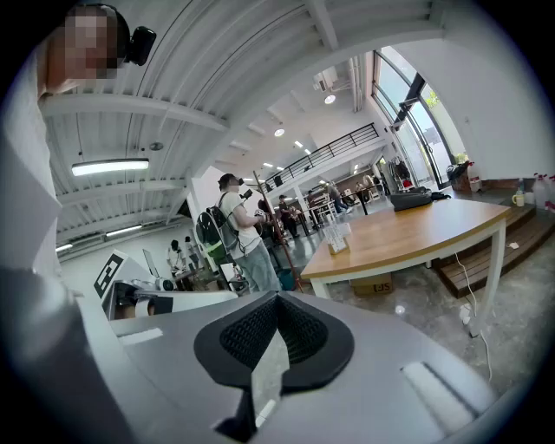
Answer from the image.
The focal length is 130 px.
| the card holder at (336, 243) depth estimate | 0.646 metres |
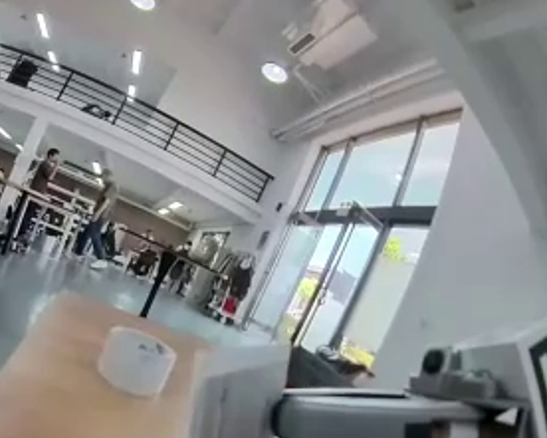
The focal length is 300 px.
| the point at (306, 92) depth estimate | 6.933 metres |
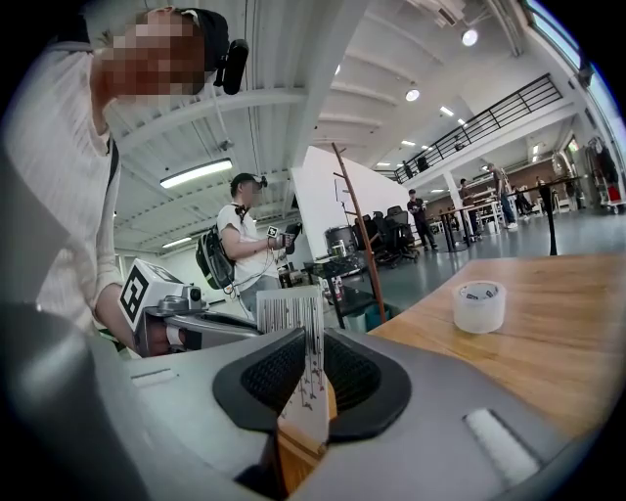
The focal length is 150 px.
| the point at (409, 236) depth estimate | 2.691 metres |
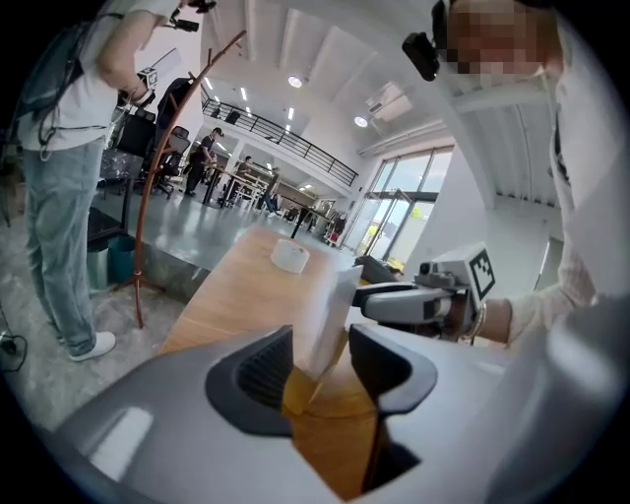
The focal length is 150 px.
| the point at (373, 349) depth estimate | 0.067 metres |
